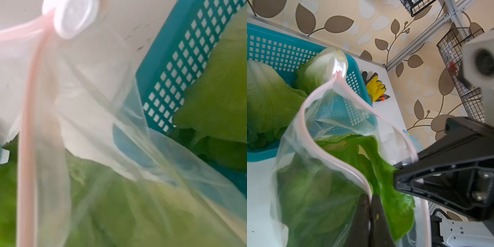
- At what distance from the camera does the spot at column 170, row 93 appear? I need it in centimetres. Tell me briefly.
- Roughly 36.4cm from the viewpoint.
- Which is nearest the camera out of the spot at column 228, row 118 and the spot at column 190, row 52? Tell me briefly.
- The spot at column 228, row 118, it seems.
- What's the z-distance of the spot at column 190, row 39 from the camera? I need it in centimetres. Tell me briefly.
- About 35.6cm.
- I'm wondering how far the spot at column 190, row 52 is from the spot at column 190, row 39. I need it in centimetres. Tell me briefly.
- Approximately 1.5cm.
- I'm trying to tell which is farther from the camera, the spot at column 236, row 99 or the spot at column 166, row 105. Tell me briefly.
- The spot at column 166, row 105 is the more distant one.
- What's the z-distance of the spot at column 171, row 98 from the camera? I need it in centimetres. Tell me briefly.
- I'd estimate 37.0cm.
